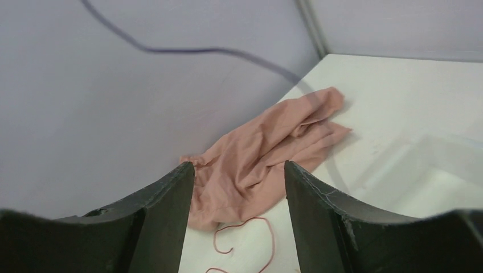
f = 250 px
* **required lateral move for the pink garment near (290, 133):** right
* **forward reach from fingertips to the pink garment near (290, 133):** 276 mm
